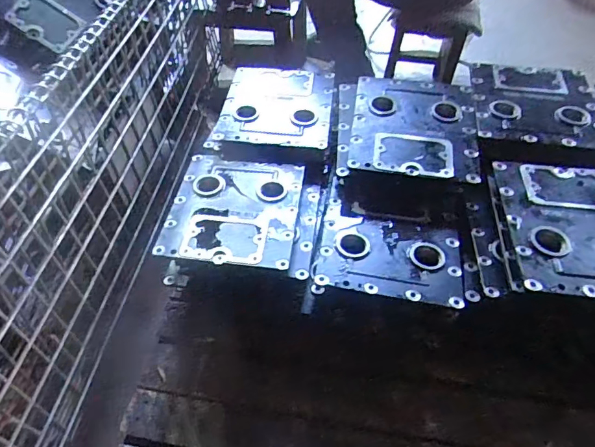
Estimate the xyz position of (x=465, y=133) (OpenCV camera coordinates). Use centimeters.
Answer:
(30.4, -16.4, 85.4)

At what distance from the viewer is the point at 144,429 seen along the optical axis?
2.313 feet

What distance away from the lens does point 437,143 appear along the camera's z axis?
0.84 metres

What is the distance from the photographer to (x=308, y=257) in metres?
0.73

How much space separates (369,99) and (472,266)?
37.1cm

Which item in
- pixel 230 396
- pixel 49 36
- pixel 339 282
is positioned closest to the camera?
pixel 339 282

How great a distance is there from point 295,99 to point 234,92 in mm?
135

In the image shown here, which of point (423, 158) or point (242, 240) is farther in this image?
point (423, 158)

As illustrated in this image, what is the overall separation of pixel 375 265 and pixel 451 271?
11.5cm

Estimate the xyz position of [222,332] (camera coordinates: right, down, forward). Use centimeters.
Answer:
(-13.7, 19.7, 81.1)

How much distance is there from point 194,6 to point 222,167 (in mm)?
645

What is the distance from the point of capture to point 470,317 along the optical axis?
726mm

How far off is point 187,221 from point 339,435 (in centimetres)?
42.3

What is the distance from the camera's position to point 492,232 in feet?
2.53

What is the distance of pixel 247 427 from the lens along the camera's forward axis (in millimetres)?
743

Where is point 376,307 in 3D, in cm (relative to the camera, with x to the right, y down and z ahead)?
(13.4, 14.4, 78.6)

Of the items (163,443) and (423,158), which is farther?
(423,158)

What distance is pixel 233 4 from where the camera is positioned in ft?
4.51

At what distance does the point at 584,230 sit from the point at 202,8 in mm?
1084

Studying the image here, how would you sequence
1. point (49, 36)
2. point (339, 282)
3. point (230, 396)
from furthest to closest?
point (49, 36)
point (230, 396)
point (339, 282)

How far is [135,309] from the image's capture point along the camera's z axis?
2.795 feet

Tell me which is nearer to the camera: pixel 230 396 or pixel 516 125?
pixel 230 396

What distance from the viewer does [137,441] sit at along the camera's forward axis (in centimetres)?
69.6
